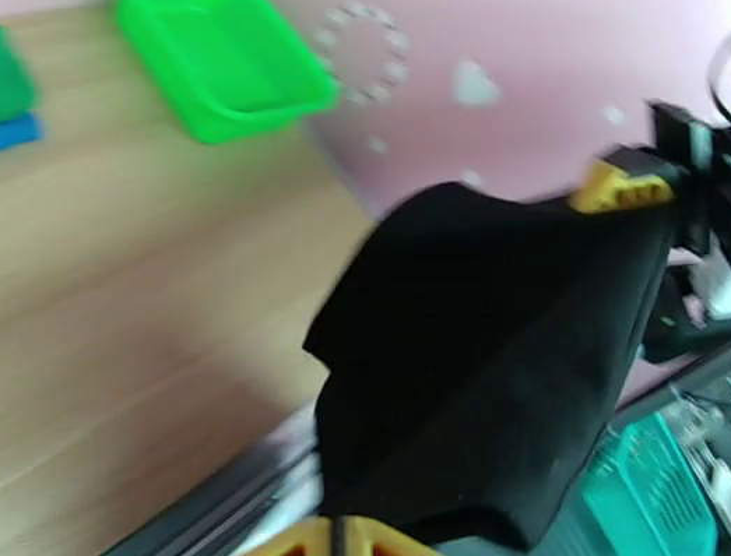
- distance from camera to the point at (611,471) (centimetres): 83.1
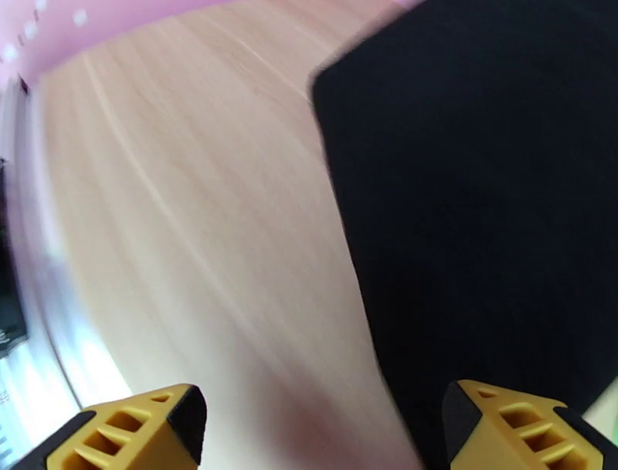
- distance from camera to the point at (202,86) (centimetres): 29.0
